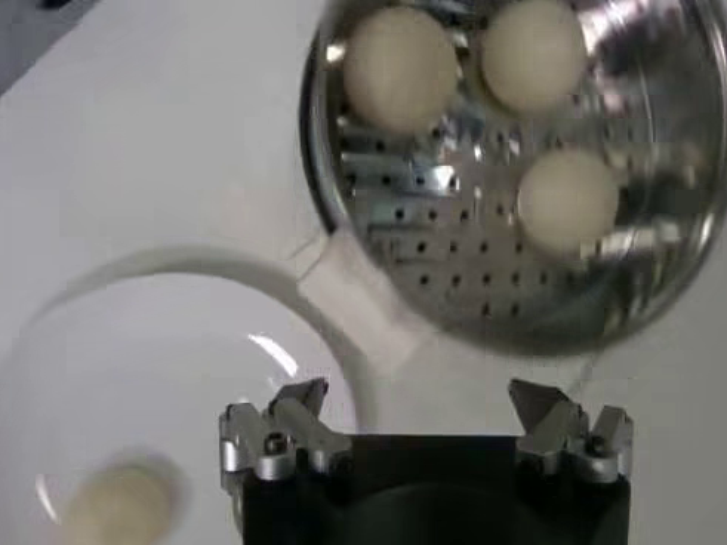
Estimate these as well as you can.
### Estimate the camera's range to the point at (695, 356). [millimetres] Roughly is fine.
563

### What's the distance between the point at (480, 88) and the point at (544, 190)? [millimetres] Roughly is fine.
88

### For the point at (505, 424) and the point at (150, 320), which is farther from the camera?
point at (505, 424)

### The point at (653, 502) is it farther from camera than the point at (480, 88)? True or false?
True

